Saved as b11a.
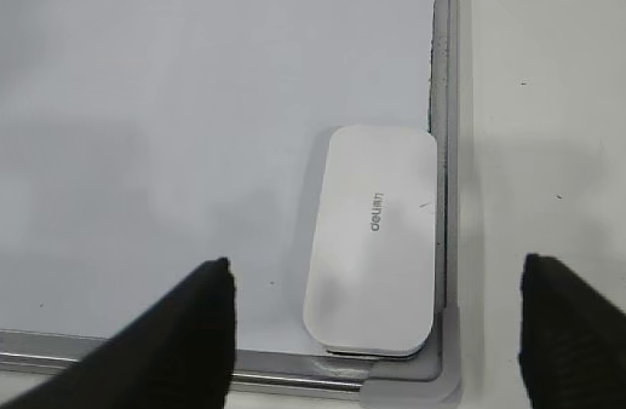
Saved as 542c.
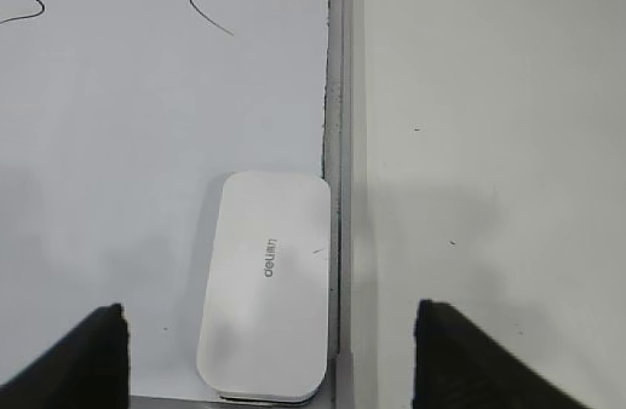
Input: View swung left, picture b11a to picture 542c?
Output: no
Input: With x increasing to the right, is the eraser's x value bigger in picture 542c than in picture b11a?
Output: no
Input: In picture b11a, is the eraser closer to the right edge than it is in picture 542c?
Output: yes
